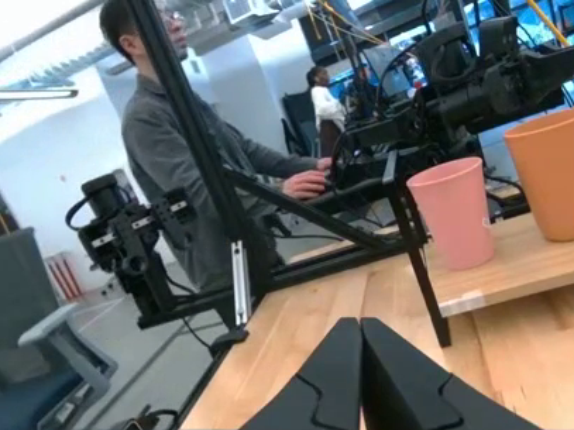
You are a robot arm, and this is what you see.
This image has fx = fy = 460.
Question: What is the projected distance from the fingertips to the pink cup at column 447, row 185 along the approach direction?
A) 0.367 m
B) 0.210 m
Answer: A

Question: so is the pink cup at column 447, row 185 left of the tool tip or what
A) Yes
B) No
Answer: B

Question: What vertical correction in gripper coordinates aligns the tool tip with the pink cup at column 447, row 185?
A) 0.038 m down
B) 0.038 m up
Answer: A

